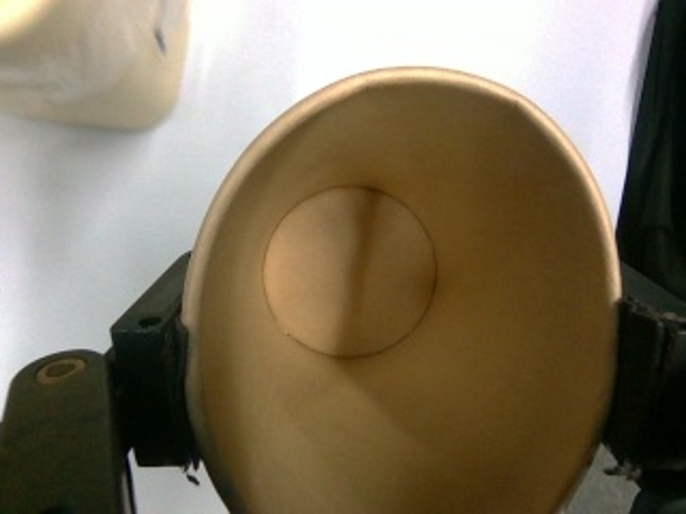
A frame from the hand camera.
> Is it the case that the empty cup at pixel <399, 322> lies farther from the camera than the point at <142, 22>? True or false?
false
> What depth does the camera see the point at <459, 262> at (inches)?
~4.4 inches
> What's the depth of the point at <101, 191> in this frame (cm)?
~26.1 centimetres
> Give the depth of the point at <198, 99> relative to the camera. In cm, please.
~26.3 centimetres
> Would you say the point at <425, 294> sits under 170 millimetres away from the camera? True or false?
true
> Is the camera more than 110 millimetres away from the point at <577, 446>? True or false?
false
